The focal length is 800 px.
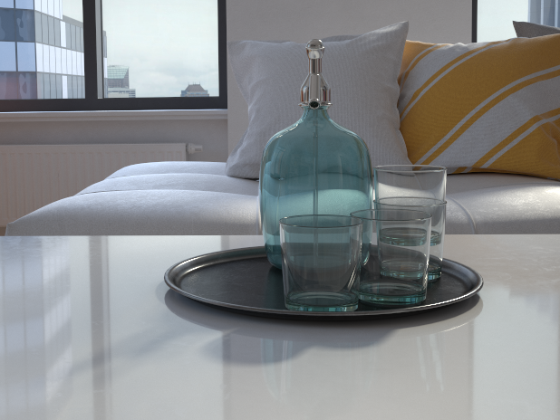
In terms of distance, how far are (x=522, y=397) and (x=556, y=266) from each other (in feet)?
1.46

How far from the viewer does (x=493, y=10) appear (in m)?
3.77

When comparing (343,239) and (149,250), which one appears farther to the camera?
(149,250)

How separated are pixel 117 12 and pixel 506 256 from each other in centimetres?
307

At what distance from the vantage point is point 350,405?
0.53 metres

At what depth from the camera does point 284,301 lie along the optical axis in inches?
30.8

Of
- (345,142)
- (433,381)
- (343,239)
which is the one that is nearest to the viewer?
(433,381)

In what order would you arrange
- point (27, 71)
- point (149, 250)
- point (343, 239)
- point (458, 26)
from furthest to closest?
point (27, 71)
point (458, 26)
point (149, 250)
point (343, 239)

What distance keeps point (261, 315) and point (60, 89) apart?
10.8ft

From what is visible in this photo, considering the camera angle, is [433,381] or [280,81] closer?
[433,381]

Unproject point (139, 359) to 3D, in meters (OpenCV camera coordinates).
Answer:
(-0.11, 0.11, 0.61)

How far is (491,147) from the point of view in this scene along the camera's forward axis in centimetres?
209

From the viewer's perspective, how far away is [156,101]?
144 inches

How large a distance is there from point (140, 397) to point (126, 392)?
0.05 feet

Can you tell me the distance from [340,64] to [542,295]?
4.80 ft

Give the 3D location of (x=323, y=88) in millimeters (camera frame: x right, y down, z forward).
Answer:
(49, -138, 907)

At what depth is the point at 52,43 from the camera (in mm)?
3743

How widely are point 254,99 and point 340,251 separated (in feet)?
5.27

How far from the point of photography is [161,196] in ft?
5.66

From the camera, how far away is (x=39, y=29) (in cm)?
373

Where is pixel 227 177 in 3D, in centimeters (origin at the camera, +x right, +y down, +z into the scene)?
(-14, -9, 215)

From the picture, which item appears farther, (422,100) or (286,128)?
(422,100)

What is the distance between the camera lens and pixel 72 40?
374 cm
